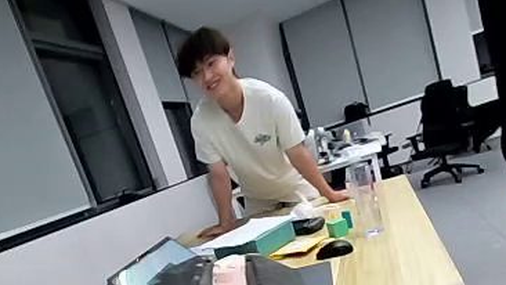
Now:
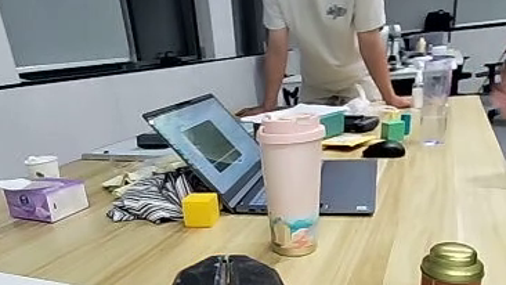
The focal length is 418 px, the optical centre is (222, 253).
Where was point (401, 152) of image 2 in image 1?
[350, 249]
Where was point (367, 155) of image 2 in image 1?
[320, 257]
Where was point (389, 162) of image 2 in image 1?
[341, 261]
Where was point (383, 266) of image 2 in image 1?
out of view
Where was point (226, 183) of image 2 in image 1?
out of view
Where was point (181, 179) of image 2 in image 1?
out of view
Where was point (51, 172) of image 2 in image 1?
out of view
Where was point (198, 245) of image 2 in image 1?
out of view
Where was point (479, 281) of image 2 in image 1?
out of view
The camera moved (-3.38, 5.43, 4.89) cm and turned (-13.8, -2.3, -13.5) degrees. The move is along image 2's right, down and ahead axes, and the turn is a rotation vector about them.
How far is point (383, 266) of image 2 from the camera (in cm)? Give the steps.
In image 1: out of view, so can't triangulate
Depth by eye ≈ 53.3 cm
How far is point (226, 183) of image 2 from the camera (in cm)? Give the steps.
In image 1: out of view, so can't triangulate
Depth by eye ≈ 82.5 cm
